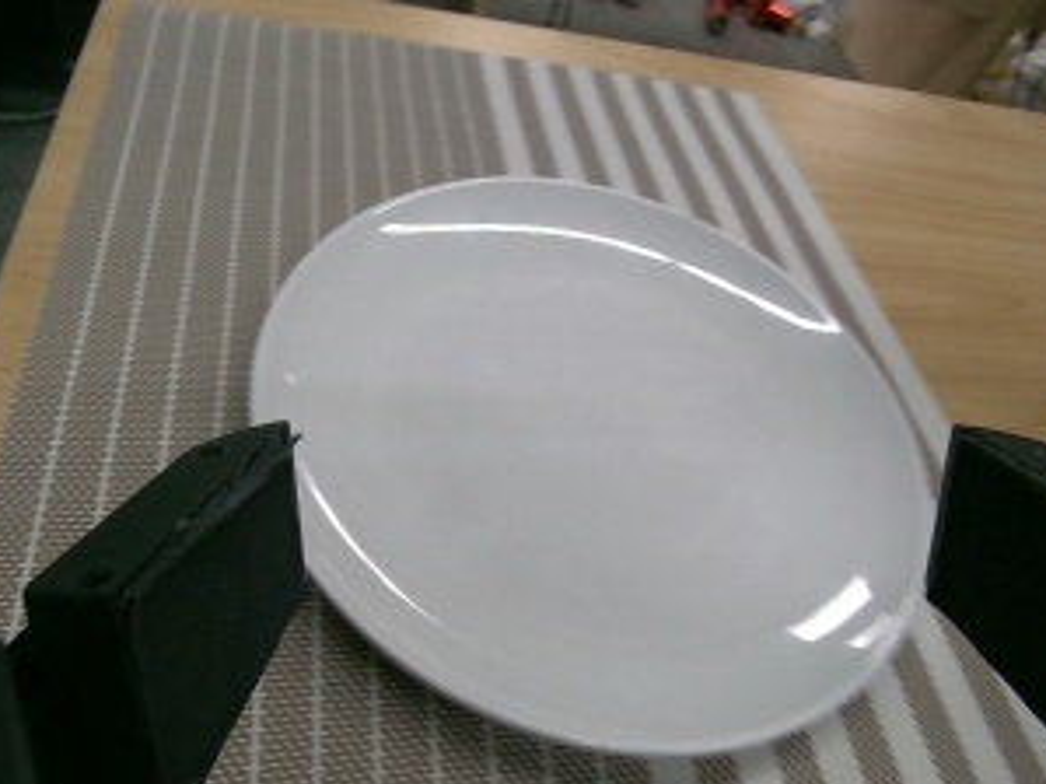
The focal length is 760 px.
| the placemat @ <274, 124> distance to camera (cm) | 29 |
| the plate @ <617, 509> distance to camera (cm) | 22 |
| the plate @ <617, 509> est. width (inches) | 7 |
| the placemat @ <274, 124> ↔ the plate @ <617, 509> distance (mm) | 199 |
